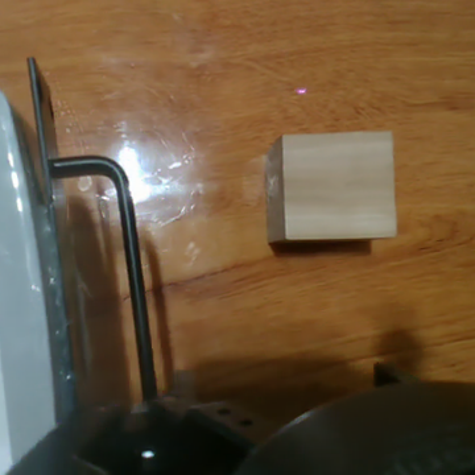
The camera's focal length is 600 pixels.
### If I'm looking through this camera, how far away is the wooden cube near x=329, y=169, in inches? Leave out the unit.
12.8

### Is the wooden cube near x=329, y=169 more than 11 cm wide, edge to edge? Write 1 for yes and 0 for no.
0

